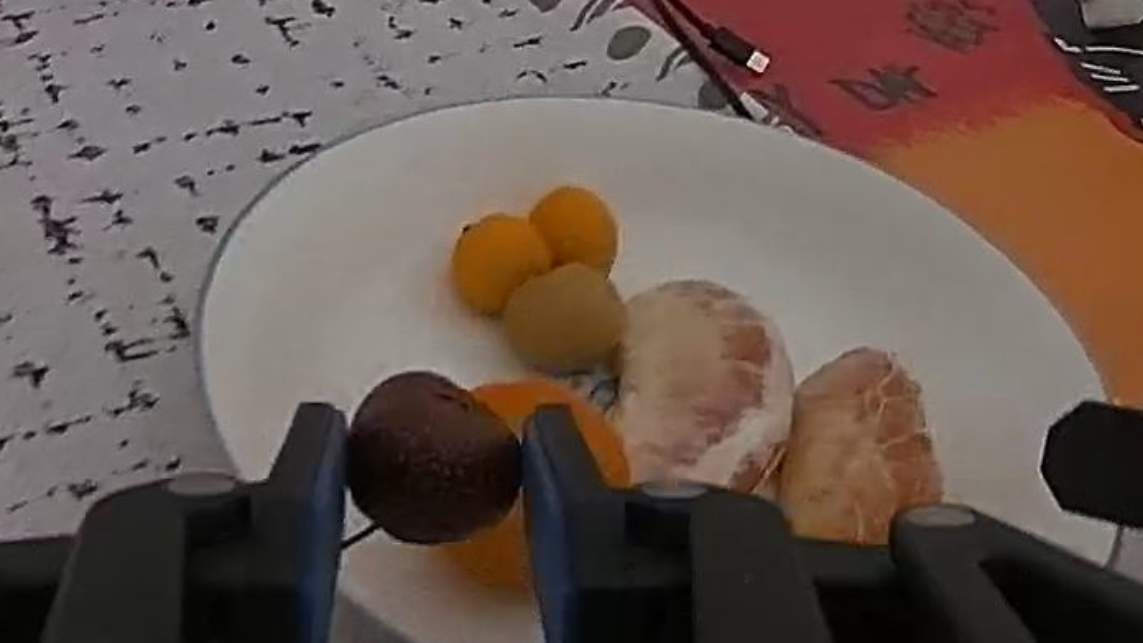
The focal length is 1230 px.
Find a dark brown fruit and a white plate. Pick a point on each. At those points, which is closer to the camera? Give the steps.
Dark brown fruit: pixel (434, 456), depth ≈ 13.7 cm
White plate: pixel (916, 231), depth ≈ 31.1 cm
Comparison: 13.7 < 31.1
Answer: dark brown fruit
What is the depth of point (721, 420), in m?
0.258
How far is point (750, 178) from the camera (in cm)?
33.2
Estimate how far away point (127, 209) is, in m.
0.335
